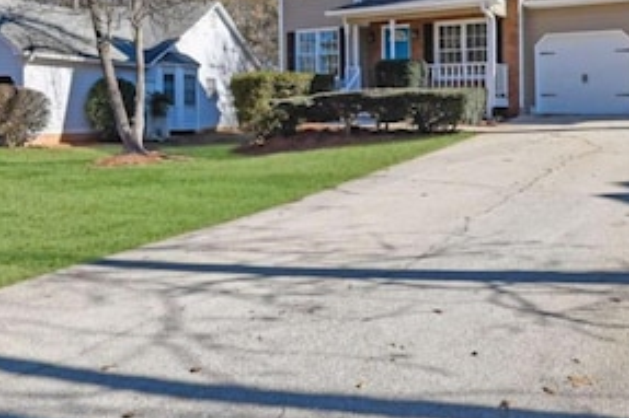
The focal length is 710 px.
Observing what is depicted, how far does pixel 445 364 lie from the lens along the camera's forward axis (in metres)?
3.96

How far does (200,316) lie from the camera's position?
16.2 ft

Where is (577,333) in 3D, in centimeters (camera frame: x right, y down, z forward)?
(156, 72, 427)

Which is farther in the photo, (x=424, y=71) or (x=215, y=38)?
(x=215, y=38)

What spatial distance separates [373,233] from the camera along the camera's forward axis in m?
7.06

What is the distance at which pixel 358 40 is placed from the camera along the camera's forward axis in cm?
2036

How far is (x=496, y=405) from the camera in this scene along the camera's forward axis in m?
3.47

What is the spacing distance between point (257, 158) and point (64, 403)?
413 inches

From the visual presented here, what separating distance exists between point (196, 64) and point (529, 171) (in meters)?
17.1

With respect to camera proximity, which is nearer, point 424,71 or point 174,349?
point 174,349

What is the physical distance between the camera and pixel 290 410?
355 cm

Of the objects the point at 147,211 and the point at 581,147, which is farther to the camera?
the point at 581,147

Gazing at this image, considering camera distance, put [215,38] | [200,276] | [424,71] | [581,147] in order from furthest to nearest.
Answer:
[215,38] → [424,71] → [581,147] → [200,276]

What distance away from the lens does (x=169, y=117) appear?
23565 millimetres

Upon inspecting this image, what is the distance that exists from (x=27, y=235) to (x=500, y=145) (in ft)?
26.3

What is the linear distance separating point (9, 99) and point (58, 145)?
1893 millimetres

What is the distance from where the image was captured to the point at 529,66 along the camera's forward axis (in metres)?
18.2

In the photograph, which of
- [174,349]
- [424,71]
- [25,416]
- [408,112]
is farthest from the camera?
[424,71]

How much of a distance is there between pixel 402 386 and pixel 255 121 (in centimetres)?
1384

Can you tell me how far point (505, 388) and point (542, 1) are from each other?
52.9ft

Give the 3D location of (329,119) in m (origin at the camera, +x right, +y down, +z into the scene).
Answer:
(0.35, -2.06, 15.86)

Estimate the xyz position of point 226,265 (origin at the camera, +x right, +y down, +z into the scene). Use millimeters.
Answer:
(-737, 456, 6164)

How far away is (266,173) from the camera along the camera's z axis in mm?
11199
